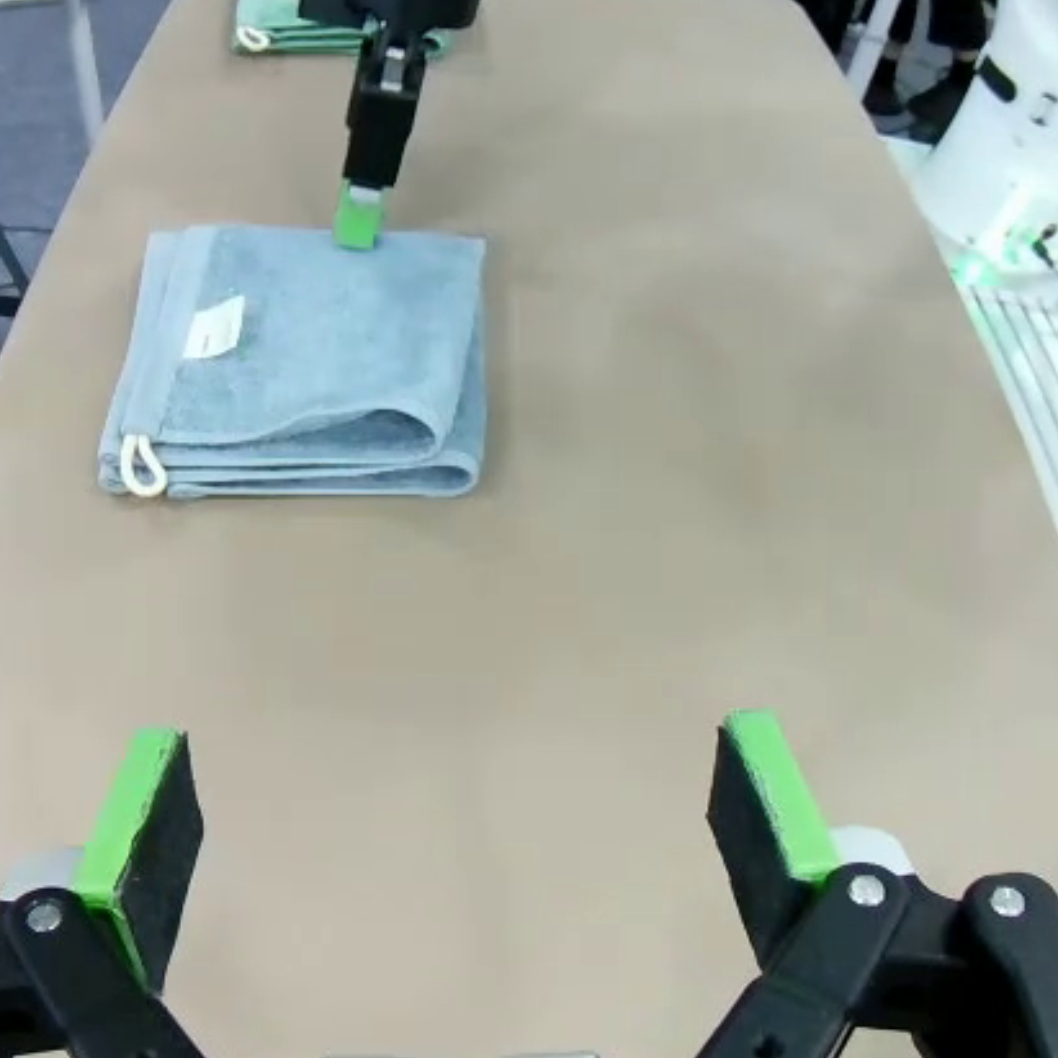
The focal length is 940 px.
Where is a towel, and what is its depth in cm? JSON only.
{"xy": [297, 366], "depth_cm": 46.3}
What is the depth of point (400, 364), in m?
0.462
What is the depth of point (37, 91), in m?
2.160
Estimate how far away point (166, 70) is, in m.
0.653
